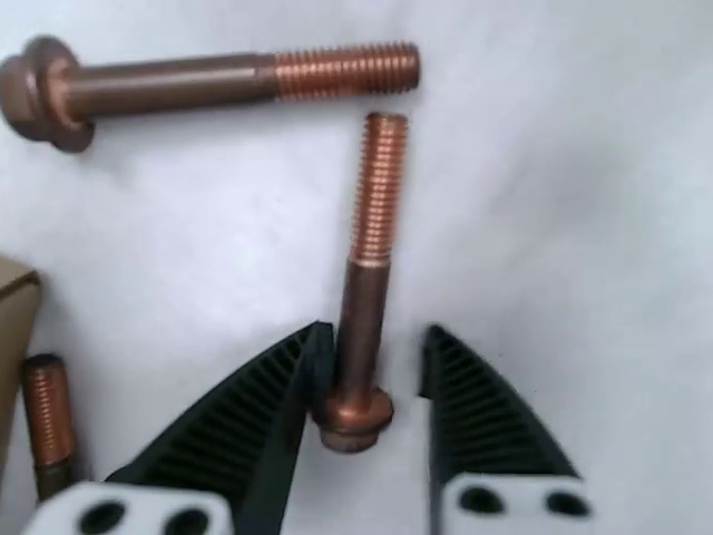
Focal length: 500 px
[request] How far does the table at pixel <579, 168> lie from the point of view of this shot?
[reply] 125 millimeters
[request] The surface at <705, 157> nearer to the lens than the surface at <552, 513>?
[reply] No
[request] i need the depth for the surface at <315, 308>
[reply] 141 millimeters
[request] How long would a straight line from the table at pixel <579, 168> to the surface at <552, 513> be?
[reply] 84 millimeters
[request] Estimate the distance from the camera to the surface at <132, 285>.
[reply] 140 millimeters
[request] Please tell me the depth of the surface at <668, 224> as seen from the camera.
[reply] 129 millimeters
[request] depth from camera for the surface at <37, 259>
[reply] 138 millimeters
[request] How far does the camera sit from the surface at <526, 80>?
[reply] 119 millimeters
